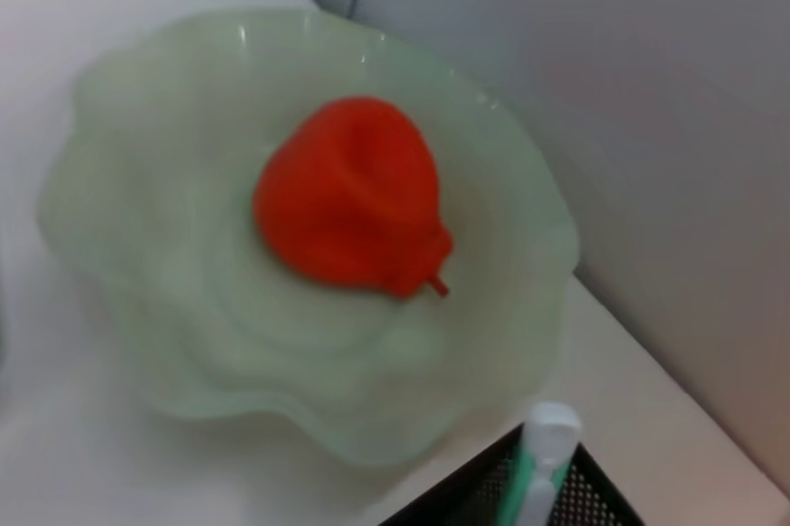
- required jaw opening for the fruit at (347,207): 8.0cm
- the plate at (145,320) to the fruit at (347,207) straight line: 9.3cm
